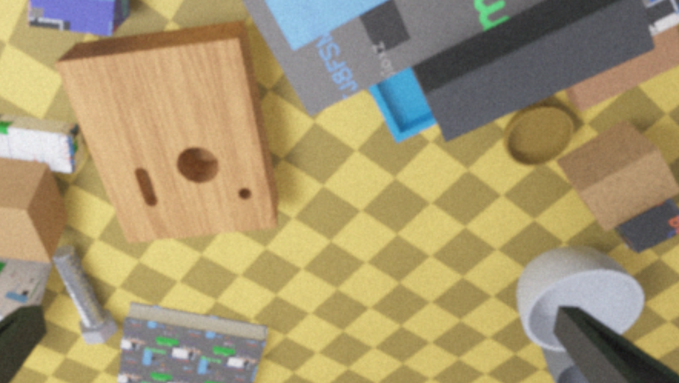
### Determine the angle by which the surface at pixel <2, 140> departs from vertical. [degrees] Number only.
90

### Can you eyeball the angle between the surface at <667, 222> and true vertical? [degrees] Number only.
46

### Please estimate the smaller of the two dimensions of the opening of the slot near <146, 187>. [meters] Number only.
0.01

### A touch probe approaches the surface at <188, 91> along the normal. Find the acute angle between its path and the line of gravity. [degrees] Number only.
0

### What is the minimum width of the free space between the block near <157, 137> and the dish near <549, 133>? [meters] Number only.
0.19

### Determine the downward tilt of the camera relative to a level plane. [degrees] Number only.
56

